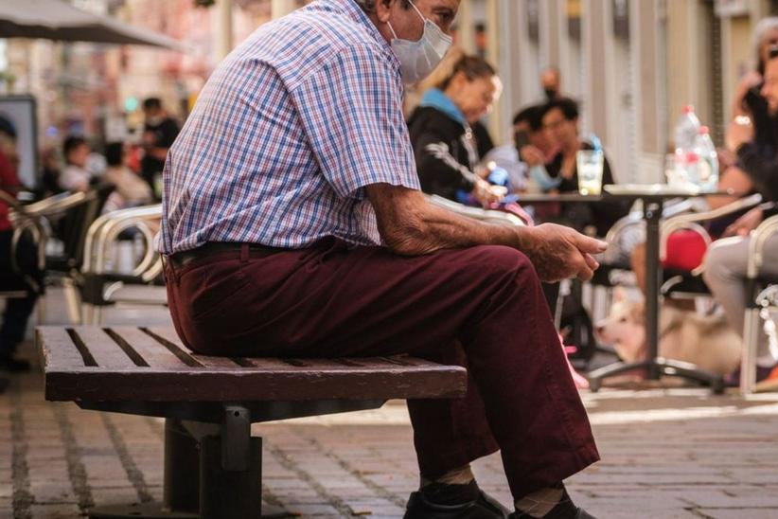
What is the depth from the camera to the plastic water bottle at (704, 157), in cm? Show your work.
Edge pixels: (702, 125), (711, 190)
Real size across the view ≈ 32.0 cm
Apparent size = √((711 − 702)² + (190 − 125)²) = 66 px
Focal length ≈ 2050 px
Depth = focal length × real size ÷ apparent size = 2050 × 32.0 ÷ 66 = 993.9 cm
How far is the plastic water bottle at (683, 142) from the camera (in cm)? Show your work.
Edge pixels: (685, 106), (682, 187)
Real size across the view ≈ 39.1 cm
Apparent size = √((685 − 682)² + (187 − 106)²) = 81 px
Depth = focal length × real size ÷ apparent size = 2050 × 39.1 ÷ 81 = 989.6 cm
